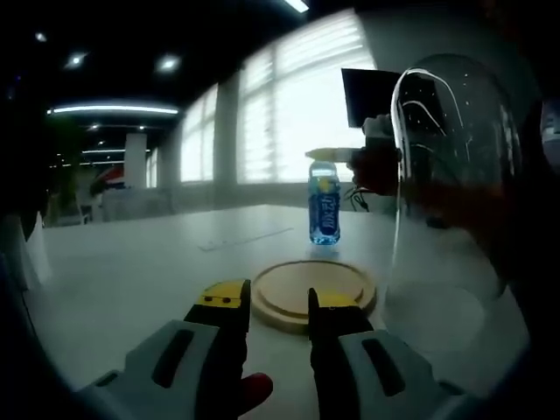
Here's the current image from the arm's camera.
the table at x=141, y=262 or the spot at x=382, y=219 nearer to camera

The table at x=141, y=262.

distance camera the spot at x=171, y=273

270 mm.

Compute the depth of the spot at x=164, y=78 in camera coordinates.

2133 mm.

Quick one: depth of the spot at x=284, y=297?

204 mm.

Camera-to-spot at x=371, y=290 range?

200 mm.

For the spot at x=252, y=60 and the spot at x=187, y=293, which is farther from the camera?

The spot at x=252, y=60.

